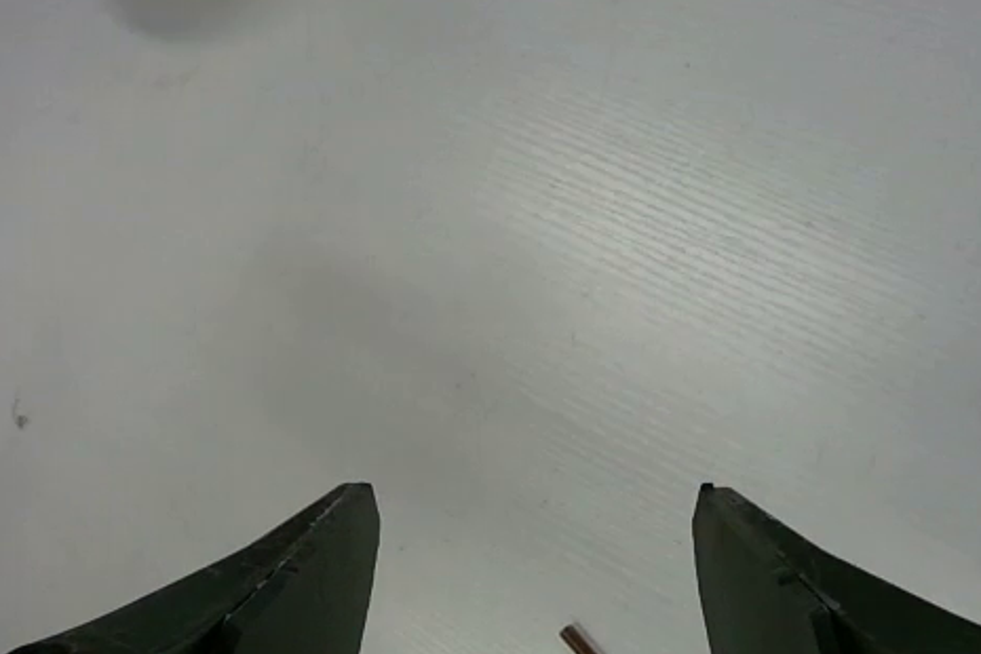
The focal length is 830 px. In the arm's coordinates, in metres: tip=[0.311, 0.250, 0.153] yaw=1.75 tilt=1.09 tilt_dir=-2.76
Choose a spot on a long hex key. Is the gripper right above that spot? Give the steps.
Long hex key: pixel (572, 633)
Where the gripper would land: (694, 525)
Gap right in the picture: about -0.044 m
Gap up in the picture: about -0.037 m
Picture right, in the arm's axes = (cos(yaw), sin(yaw)) = (cos(1.75), sin(1.75)) = (-0.178, 0.984)
Picture up, in the arm's axes = (-sin(yaw), cos(yaw)) = (-0.984, -0.178)
Move = gap right * picture right + gap up * picture up = -0.044 * (-0.178, 0.984) + (-0.037) * (-0.984, -0.178) = (0.044, -0.037) m
Target = tip + move = (0.311, 0.250) + (0.044, -0.037) = (0.355, 0.213) m
Distance to move = sqrt(0.044^2 + (-0.037)^2) = 0.057 m
Lined up (within 0.02 m)? 0.057 >= 0.02, so no
